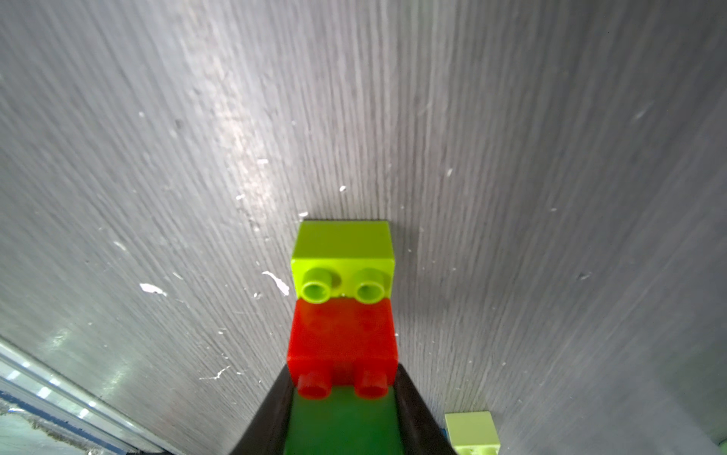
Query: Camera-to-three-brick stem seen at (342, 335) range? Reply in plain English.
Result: 7.5 centimetres from the camera.
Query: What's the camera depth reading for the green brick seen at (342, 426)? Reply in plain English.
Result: It's 7.0 centimetres away.
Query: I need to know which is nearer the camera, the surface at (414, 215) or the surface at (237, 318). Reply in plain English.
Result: That's the surface at (414, 215).
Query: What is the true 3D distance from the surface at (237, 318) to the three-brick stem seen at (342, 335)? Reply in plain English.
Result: Roughly 7.7 centimetres in a straight line.
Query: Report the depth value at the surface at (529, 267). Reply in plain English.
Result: I'd say 10.1 centimetres.
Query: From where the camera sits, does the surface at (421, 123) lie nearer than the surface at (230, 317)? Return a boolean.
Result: True
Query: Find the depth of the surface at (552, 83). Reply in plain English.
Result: Approximately 6.4 centimetres.
